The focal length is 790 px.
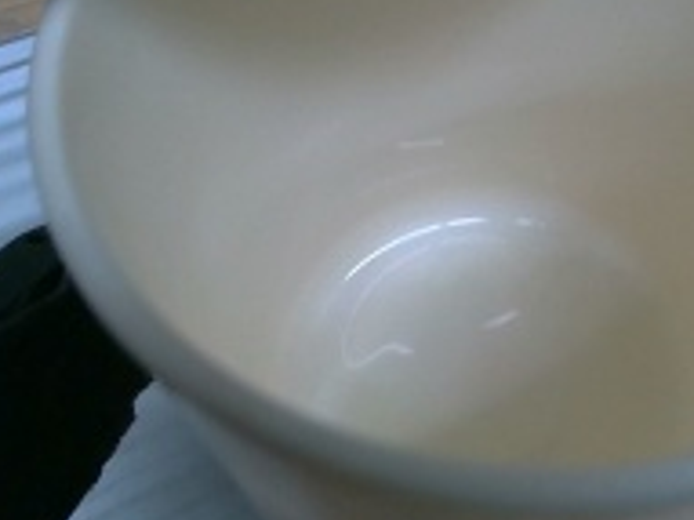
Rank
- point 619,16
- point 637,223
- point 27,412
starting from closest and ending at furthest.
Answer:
point 27,412, point 619,16, point 637,223

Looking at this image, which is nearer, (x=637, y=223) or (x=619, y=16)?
(x=619, y=16)

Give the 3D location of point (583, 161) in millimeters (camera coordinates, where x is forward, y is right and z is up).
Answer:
(119, 37, 15)

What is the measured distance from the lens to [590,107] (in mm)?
110

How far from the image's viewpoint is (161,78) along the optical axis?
8.3 centimetres

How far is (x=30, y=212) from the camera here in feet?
0.562

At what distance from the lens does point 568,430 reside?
4.44 inches

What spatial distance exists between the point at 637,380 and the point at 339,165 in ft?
0.176

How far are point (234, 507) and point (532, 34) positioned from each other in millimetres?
91

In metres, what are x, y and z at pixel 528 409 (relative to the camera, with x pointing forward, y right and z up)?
(0.116, 0.027, -0.022)

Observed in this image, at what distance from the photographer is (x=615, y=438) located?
110mm

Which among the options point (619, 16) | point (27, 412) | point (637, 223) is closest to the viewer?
point (27, 412)

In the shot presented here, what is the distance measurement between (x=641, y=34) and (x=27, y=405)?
0.267 feet

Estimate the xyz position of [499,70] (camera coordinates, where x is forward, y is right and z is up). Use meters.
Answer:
(0.110, 0.022, 0.027)

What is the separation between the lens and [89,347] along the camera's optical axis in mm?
81

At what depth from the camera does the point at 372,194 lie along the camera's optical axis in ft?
0.408

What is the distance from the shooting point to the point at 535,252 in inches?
5.07

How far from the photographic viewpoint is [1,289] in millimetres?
76

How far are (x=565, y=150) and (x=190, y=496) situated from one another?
0.085m

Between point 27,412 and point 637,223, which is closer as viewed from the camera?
point 27,412

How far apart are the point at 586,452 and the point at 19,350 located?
2.95 inches
